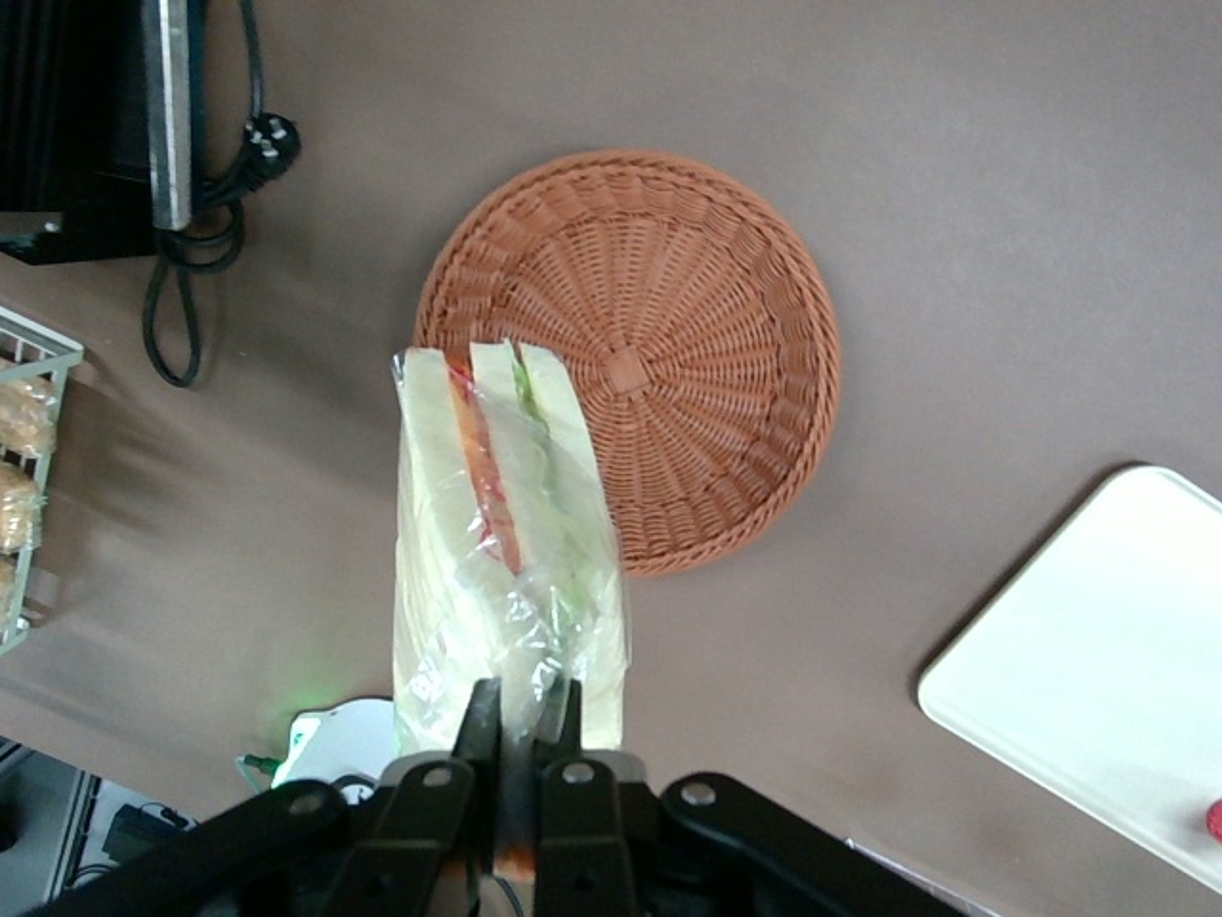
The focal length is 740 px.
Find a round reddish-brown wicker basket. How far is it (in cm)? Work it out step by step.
Pixel: (680, 304)
Edge pixels: (508, 183), (796, 492)
Size in the image = sqrt((796 - 508)**2 + (492 - 183)**2) = 422 px
Real size ~ 28.3 cm
Depth = focal length * real size / size in the image = 740 * 28.3 / 422 = 49.6 cm
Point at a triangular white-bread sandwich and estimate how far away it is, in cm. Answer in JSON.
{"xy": [510, 591], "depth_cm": 16.2}
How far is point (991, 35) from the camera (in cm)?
46.1
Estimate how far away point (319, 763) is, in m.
0.624
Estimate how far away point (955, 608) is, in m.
0.595
